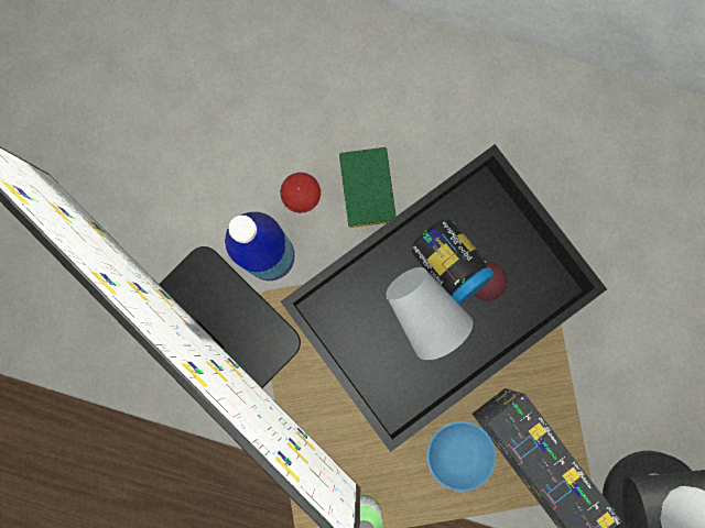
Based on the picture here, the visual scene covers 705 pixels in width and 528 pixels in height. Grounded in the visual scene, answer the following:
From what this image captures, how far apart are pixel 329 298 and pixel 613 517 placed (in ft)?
1.62

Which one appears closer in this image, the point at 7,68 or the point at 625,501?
the point at 625,501

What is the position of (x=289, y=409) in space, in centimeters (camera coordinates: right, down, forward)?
(-9.4, 21.6, 127.5)

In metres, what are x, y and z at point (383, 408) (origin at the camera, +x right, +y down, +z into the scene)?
(0.046, 0.213, 1.271)

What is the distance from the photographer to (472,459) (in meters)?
1.26

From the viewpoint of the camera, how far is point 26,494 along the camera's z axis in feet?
6.25

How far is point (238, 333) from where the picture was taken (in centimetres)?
127.7

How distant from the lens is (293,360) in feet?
4.21

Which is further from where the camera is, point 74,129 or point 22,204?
point 74,129

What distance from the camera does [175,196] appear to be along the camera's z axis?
1.31 meters

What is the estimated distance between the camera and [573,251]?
1.22m

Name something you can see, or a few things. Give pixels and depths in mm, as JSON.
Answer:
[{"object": "bottle", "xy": [259, 245], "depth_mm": 1065}, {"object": "jar", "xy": [452, 260], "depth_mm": 1176}, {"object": "bowl", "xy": [461, 455], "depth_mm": 1262}, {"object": "monitor", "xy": [187, 342], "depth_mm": 957}]

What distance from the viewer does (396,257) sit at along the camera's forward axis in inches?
50.88

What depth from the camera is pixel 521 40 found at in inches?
51.62

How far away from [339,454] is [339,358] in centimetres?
14.2

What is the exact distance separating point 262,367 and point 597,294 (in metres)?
0.49

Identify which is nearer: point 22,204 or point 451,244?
point 22,204

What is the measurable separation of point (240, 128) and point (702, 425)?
81.7cm
